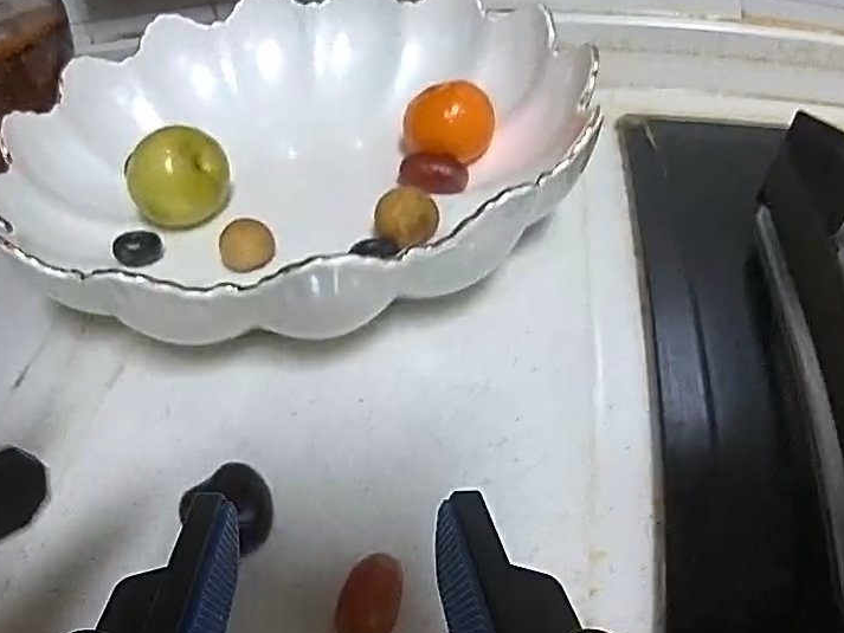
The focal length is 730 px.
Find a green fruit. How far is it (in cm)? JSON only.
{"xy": [178, 172], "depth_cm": 31.8}
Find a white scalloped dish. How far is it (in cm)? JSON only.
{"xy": [302, 91], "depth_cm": 41.6}
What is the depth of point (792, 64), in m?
0.363
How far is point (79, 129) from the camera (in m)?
0.368
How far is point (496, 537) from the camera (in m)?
0.104
